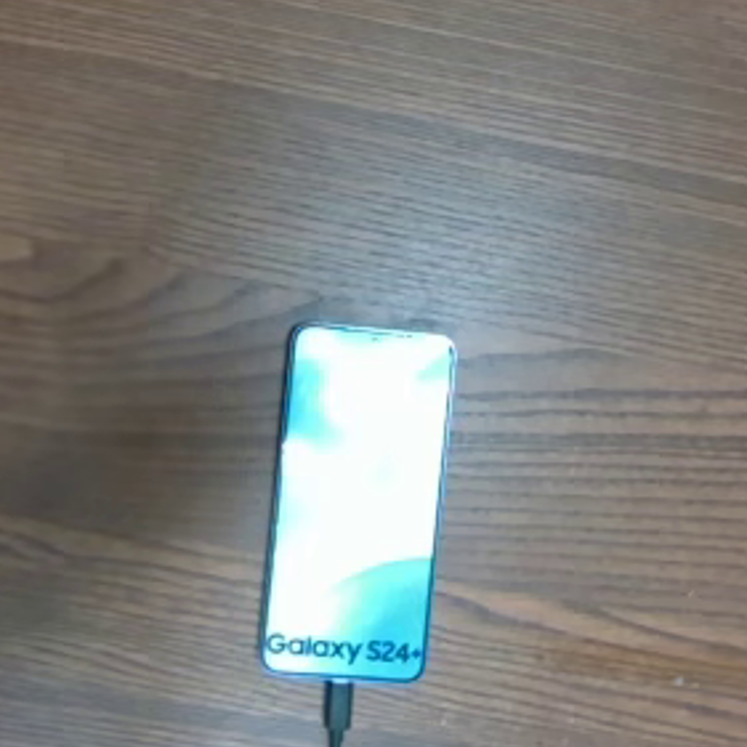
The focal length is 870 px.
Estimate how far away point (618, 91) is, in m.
0.419
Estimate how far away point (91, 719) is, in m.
0.383
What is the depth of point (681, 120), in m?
0.422
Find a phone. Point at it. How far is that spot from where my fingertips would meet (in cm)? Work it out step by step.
Where the fingertips would meet: pixel (314, 603), depth: about 9.5 cm
Phone: pixel (368, 389), depth: about 39.2 cm
Ahead = object depth - fingertip depth = 39.2 - 9.5 = 29.7 cm
Right of the fingertips: about 2.1 cm
Down from the fingertips: about 0.8 cm
Straight-line distance = sqrt(ahead^2 + right^2 + down^2) = sqrt(29.7^2 + 2.1^2 + 0.8^2) = 29.8 cm
